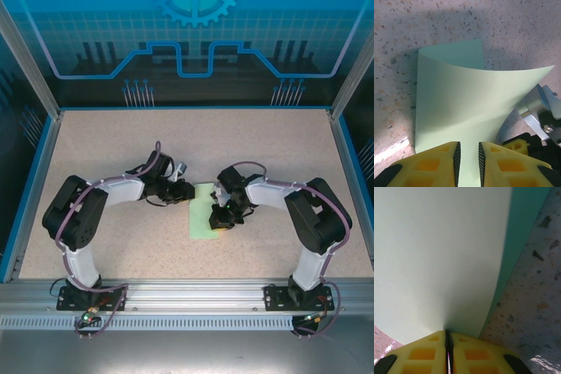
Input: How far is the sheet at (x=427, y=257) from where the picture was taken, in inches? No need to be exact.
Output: 3 inches
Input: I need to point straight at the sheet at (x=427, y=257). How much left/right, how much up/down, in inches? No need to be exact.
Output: left by 0 inches, then up by 2 inches
